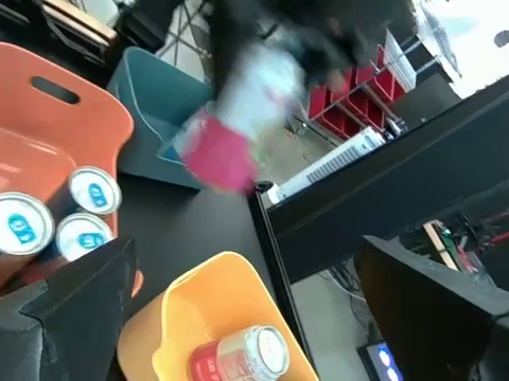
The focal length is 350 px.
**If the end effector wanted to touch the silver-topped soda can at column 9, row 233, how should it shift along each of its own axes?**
15.6 cm to the left, 5.9 cm down, 12.5 cm forward

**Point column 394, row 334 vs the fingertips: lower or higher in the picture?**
lower

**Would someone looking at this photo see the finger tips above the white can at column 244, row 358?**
yes

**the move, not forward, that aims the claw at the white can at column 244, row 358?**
2.7 cm to the right, 26.1 cm down

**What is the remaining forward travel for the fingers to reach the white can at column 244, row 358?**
~20.6 cm

